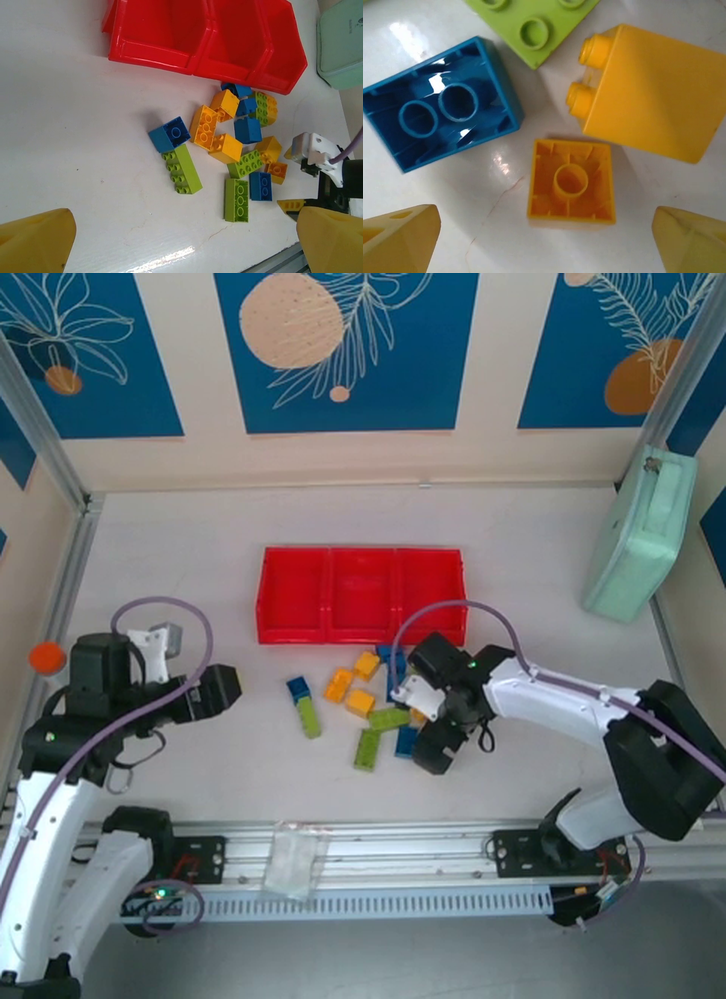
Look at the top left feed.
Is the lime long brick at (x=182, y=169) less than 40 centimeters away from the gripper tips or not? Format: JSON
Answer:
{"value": true}
